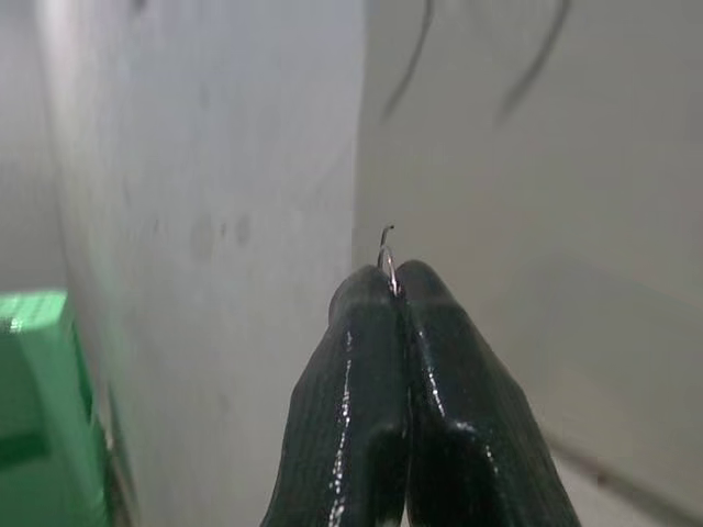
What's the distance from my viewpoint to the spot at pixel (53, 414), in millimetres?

Depth: 862 millimetres.

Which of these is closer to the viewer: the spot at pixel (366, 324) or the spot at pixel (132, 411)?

The spot at pixel (366, 324) is nearer.

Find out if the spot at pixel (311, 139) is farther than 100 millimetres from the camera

yep

